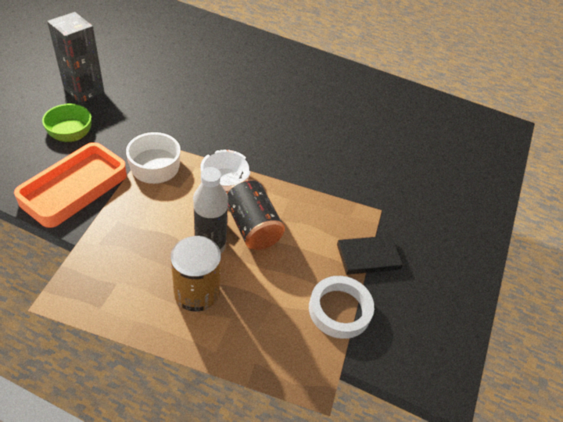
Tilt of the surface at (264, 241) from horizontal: 90°
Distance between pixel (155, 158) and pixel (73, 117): 0.213 metres
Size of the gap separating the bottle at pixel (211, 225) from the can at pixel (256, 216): 0.021 metres
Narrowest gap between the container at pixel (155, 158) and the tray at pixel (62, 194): 0.007 metres
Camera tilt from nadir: 41°
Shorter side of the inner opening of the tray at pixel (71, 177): 0.082 metres
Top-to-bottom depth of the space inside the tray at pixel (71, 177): 0.022 metres
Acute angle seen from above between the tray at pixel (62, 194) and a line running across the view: 53°
